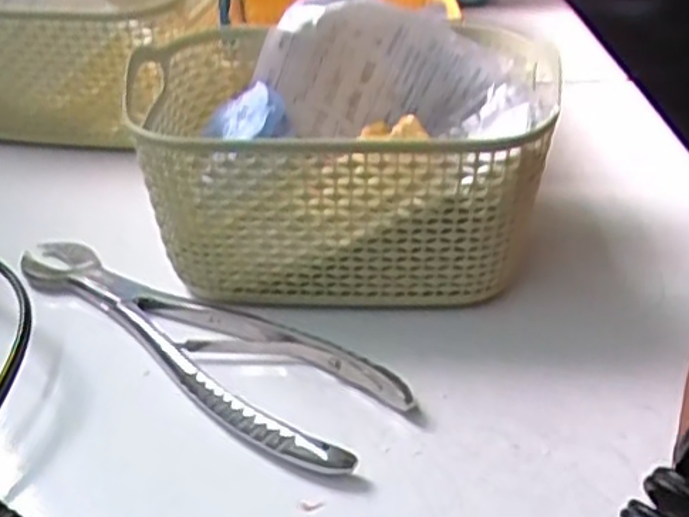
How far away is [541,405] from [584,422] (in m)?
0.016

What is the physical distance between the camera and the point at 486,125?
35.3 cm

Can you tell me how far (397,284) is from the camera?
0.337m

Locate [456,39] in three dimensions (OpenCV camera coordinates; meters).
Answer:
(0.050, -0.097, 0.371)

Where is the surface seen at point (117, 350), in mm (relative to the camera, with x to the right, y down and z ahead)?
(-94, 38, 340)

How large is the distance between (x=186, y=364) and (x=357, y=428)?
2.77 inches

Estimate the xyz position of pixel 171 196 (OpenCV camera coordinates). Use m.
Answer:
(-0.067, -0.024, 0.320)

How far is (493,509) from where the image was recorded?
0.269 meters

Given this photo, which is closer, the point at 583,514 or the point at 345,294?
the point at 583,514

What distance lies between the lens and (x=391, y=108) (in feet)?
1.330

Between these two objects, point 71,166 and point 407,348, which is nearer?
point 407,348

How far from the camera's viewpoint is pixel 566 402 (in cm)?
30.7

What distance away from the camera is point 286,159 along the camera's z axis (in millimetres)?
300

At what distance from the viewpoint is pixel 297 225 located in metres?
0.319

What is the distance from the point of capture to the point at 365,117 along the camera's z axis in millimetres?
411

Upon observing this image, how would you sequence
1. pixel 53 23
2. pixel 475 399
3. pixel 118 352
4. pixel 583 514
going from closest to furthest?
pixel 583 514 → pixel 475 399 → pixel 118 352 → pixel 53 23

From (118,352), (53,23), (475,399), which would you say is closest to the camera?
(475,399)

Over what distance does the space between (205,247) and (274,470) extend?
0.315ft

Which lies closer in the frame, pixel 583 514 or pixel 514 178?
pixel 583 514

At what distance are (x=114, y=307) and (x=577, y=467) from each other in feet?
0.638

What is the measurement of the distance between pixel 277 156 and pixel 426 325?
9.7 centimetres

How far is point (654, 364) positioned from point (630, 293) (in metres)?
0.042

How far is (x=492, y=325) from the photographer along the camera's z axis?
1.119 ft
